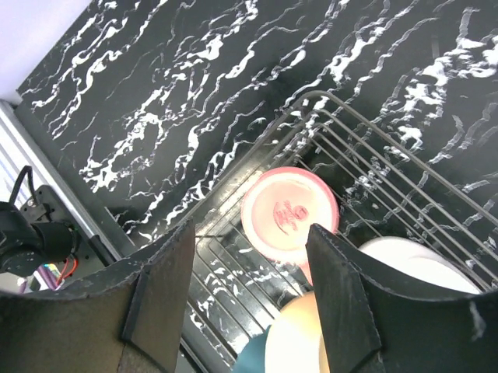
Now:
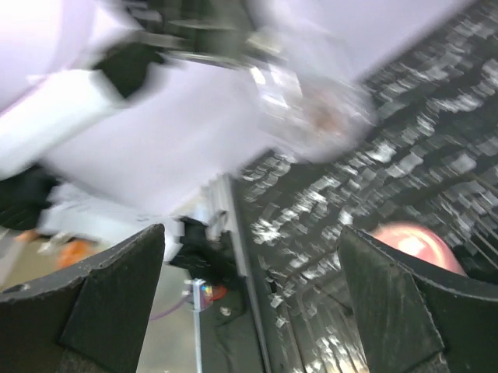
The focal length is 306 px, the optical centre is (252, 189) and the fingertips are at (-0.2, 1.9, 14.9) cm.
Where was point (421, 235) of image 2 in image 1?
[301, 179]
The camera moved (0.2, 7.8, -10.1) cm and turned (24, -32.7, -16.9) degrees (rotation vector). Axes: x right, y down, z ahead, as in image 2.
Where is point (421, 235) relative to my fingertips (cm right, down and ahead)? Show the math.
In image 1: (301, 179)
Lens distortion: small
Without the rotation = (301, 179) rotated by (-24, 32.7, 16.9) degrees = (522, 394)
Disparity in y = 394 - 235 = 159 px
Pixels from centre = 394 - 189 = 205 px
Depth = (focal length × move down - pixels from centre × move ahead) / disparity = (306 × 7.8 - 205 × (-10.1)) / 159 = (2386.8 - (-2070.5)) / 159 = 4457.3 / 159 = 28.0 cm
Right of the camera ≈ 15.6 cm
Down from the camera ≈ 4.3 cm
Offset = (right, down, depth) - fingertips = (15.6, 4.3, 28.0) - (-0.2, 1.9, 14.9) = (15.8, 2.4, 13.1) cm
Between the fingers? no
